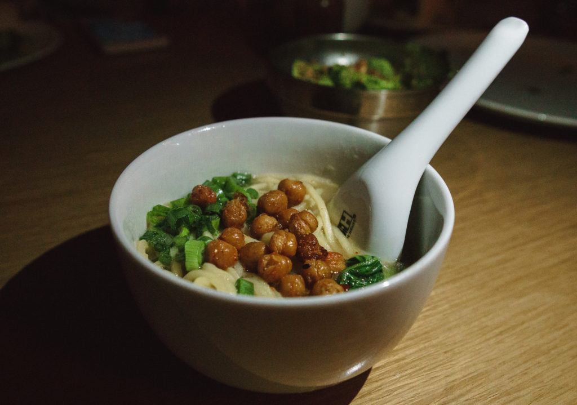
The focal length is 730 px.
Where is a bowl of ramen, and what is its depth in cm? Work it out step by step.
Position in the image: (269, 253)
Edges: (110, 203), (424, 304)
Span in the image = sqrt((424 - 110)^2 + (304 - 203)^2) = 330 px
True span ≈ 12.6 cm
Depth = focal length * true span / span in the image = 730 * 12.6 / 330 = 27.9 cm
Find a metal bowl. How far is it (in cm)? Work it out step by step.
Position in the image: (341, 99)
Edges: (269, 63), (424, 107)
Span in the image = sqrt((424 - 269)^2 + (107 - 63)^2) = 161 px
True span ≈ 8.9 cm
Depth = focal length * true span / span in the image = 730 * 8.9 / 161 = 40.4 cm
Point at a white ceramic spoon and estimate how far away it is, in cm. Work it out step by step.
Position in the image: (418, 148)
Edges: (353, 236), (517, 18)
Span in the image = sqrt((517 - 353)^2 + (236 - 18)^2) = 273 px
True span ≈ 11.1 cm
Depth = focal length * true span / span in the image = 730 * 11.1 / 273 = 29.7 cm
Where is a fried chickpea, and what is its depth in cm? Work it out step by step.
Position in the image: (274, 267)
Edges: (258, 270), (292, 262)
Span in the image = sqrt((292 - 258)^2 + (270 - 262)^2) = 35 px
True span ≈ 1.3 cm
Depth = focal length * true span / span in the image = 730 * 1.3 / 35 = 27.1 cm
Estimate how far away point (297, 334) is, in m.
0.228
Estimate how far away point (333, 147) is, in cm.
32.3
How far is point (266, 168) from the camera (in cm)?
33.7
